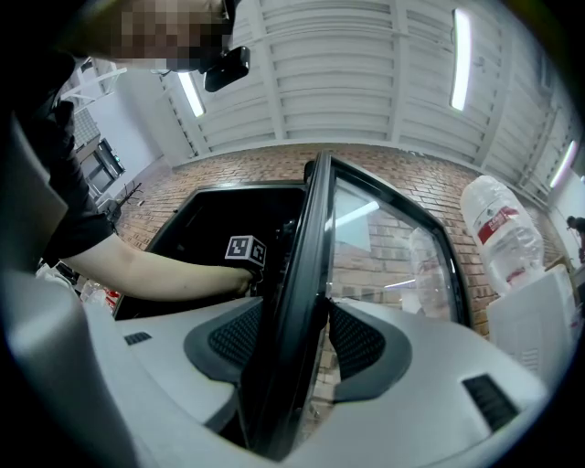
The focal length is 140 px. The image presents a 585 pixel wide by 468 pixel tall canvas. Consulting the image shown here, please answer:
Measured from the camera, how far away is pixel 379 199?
0.741 ft

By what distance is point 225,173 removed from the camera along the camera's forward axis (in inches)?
49.00

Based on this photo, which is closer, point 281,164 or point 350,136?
point 281,164

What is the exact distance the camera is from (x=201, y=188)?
34.6 centimetres

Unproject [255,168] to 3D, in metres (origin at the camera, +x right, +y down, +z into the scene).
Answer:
(-0.345, -0.567, 1.173)

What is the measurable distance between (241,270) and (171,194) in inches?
66.03

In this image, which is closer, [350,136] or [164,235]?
[164,235]

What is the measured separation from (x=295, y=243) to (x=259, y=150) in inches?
67.74

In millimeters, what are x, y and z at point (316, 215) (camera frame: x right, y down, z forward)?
(21, -14, 120)

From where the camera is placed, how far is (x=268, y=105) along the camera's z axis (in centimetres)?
142.5

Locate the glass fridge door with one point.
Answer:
[383, 246]

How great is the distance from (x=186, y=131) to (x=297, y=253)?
3160mm

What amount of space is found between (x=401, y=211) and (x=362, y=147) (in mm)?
1344

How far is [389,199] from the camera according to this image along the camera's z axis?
8.98 inches

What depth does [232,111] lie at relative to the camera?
5.031 feet

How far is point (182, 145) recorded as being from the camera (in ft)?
6.312

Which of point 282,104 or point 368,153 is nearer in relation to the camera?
point 368,153

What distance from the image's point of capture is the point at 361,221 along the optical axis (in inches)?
7.25
